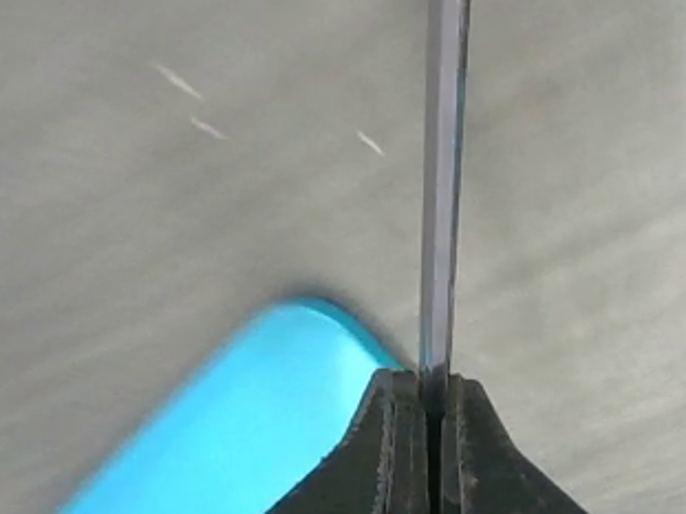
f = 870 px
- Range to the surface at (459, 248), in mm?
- 273 millimetres
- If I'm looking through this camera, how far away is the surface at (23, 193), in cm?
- 32.0 centimetres
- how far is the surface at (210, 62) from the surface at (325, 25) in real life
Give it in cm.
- 4.1 centimetres
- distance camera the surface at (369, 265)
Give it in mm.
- 285 millimetres
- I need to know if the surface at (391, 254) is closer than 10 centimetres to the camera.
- No
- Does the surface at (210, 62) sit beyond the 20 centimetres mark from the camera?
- Yes
